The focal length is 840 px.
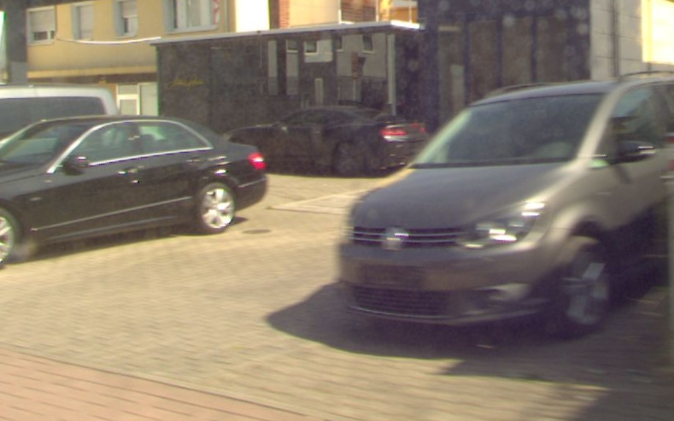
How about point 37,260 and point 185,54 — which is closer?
point 37,260

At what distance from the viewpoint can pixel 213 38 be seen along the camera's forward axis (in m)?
22.4

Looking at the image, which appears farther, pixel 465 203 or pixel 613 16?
pixel 613 16

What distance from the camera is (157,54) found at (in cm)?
2405

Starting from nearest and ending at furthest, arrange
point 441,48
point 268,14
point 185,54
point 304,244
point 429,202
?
point 429,202 < point 304,244 < point 441,48 < point 185,54 < point 268,14

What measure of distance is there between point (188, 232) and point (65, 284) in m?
3.24

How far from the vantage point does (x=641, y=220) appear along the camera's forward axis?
13.8 ft

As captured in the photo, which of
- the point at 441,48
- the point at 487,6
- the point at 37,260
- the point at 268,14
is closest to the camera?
the point at 37,260

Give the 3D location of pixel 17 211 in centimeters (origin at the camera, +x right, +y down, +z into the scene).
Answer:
(-336, -2, 950)

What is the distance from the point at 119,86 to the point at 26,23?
5.19 metres

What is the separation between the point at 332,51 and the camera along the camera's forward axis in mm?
24211

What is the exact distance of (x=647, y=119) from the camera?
4.12m

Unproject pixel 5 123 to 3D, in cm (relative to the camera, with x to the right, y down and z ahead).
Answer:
(-404, -106, 1090)

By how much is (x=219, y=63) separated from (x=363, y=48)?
160 inches

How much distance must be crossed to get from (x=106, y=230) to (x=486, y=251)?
7183mm

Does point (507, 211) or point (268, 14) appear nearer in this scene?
point (507, 211)

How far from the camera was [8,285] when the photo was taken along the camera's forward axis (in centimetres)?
801

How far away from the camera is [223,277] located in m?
8.15

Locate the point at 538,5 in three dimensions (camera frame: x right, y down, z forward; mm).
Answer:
(4464, -4347, 17875)

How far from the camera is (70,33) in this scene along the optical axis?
32.5m

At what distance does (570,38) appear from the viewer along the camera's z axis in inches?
703

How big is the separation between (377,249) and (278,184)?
35.5 feet

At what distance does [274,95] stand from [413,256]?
21.0 m
